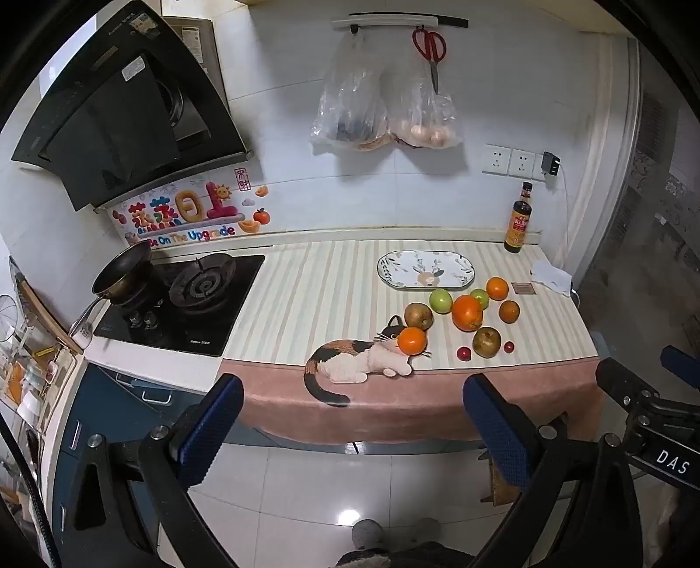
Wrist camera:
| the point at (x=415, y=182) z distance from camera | 28.5 in |
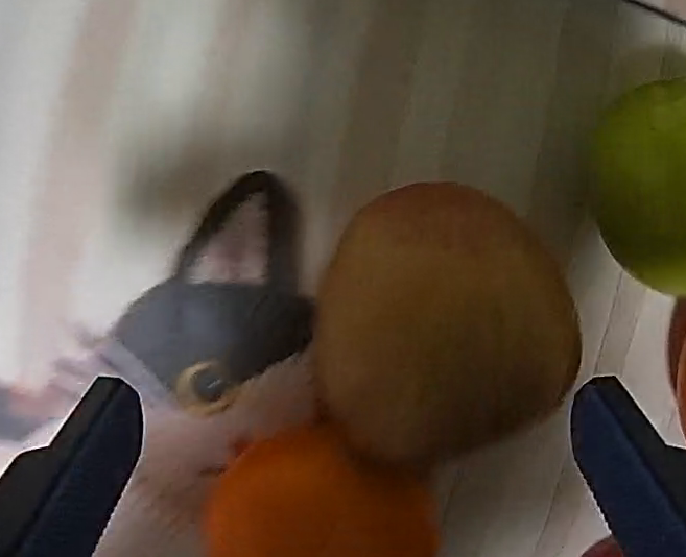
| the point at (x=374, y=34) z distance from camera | 6.6 in |
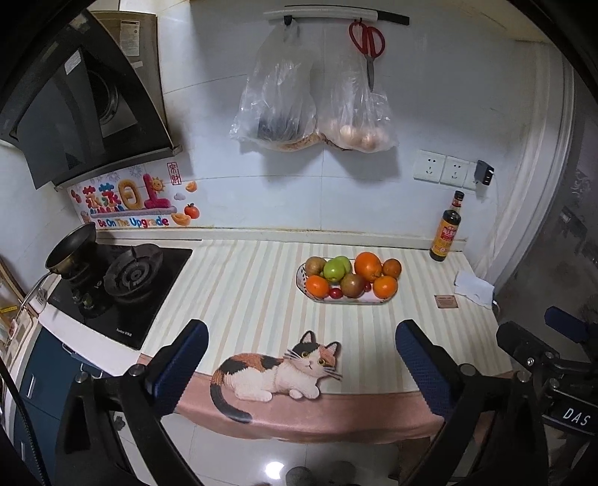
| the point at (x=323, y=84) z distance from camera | 15.9 in |
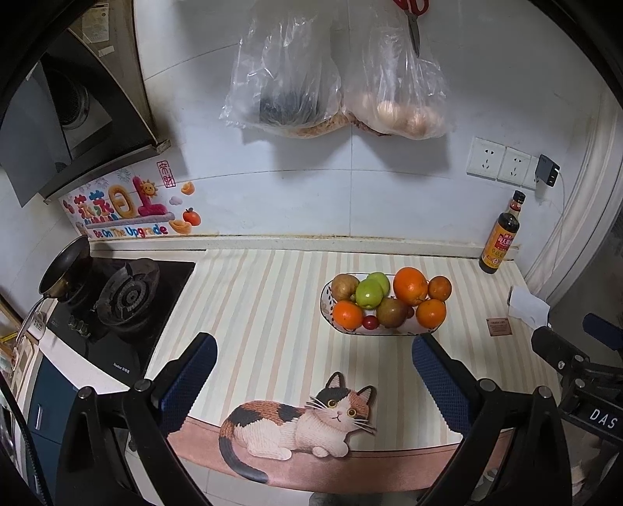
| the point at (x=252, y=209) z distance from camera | 22.7 in |
